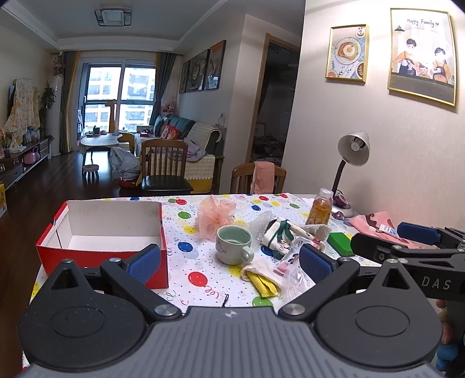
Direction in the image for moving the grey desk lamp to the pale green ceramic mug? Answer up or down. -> down
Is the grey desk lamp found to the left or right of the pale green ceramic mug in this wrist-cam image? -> right
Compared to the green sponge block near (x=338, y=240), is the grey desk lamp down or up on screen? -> up
